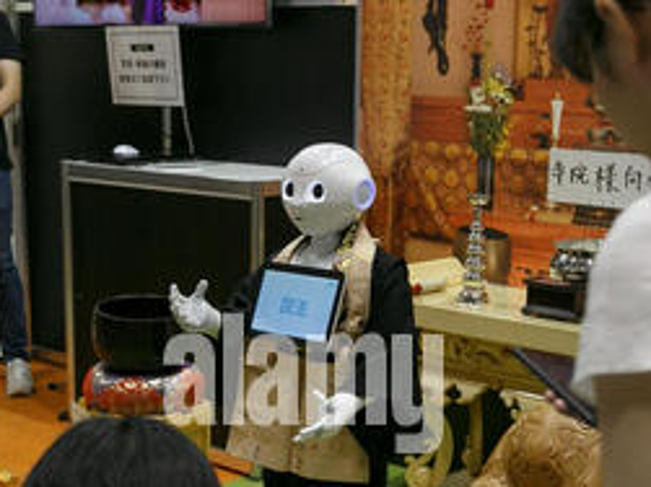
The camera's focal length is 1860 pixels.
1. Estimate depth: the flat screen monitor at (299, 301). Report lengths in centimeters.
about 411.3 cm
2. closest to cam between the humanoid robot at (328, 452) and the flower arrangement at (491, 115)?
the humanoid robot
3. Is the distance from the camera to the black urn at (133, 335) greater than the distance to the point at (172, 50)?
no
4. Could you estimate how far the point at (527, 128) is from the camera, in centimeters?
about 532.7 cm
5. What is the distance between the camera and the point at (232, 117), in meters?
about 6.116 m
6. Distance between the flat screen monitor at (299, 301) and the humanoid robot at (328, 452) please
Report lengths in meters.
about 0.338 m
